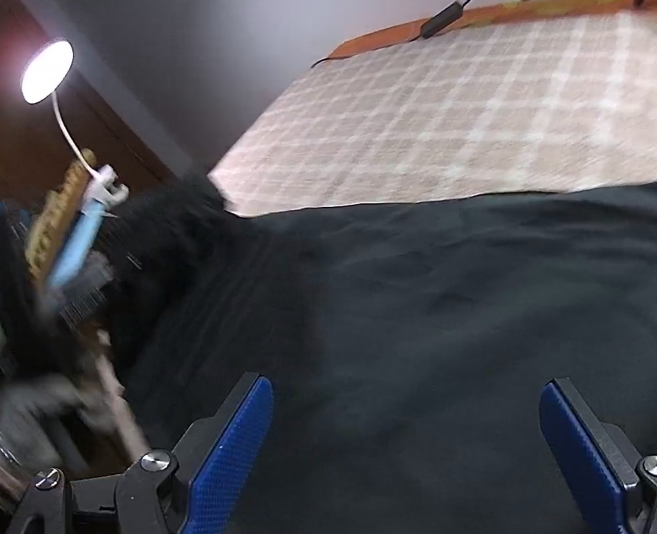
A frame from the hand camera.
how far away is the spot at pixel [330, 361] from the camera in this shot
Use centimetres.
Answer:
Approx. 22.4 cm
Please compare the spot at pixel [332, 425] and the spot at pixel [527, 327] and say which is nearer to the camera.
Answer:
The spot at pixel [527, 327]
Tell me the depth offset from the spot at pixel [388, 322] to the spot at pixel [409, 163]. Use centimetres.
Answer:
Approx. 8.2 cm
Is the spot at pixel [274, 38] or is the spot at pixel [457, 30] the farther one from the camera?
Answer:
The spot at pixel [274, 38]
